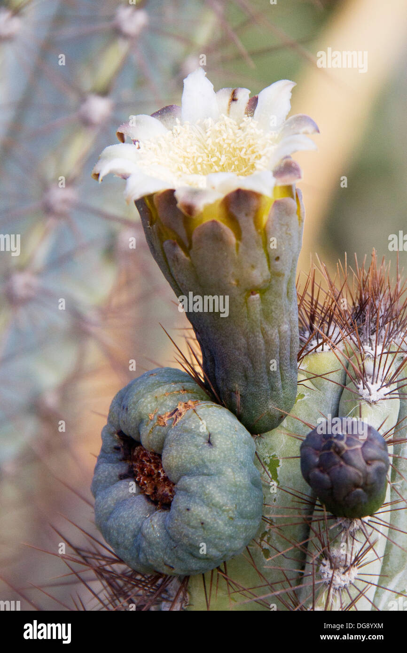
- measured depth of the green cactus fruit seen at (174,477) (millimetres): 157
- the flower center seen at (209,149) to the green cactus fruit seen at (174,477) dist (millimetres): 64
- the spot at (195,559) depth (millimetres): 155
- the white cactus flower camera distance (millimetres): 160
- estimated 3D distance, the spot at (290,513) to the white cactus flower seen at (210,144) (millimetres): 76
- point-to-point distance the green tubular flower base seen at (251,290)–the spot at (301,525) (millimetres): 53
